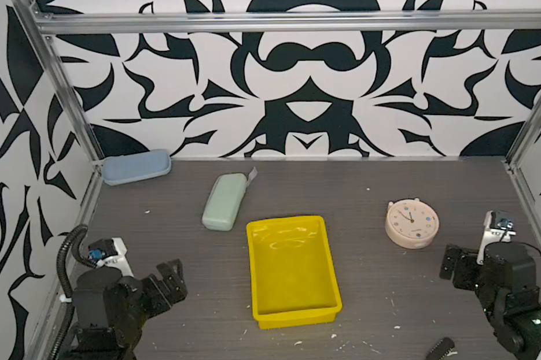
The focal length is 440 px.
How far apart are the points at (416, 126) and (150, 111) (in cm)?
71.7
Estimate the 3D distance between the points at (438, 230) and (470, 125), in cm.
34.7
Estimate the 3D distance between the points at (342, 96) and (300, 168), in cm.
23.2
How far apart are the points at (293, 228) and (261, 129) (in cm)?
31.8
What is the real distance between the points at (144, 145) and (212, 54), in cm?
36.2
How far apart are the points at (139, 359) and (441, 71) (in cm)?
92.0
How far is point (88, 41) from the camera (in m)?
1.007
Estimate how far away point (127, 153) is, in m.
1.225
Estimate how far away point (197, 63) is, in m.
1.056
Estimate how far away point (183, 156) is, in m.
1.257
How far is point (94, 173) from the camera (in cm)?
128.5
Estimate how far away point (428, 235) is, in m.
1.035
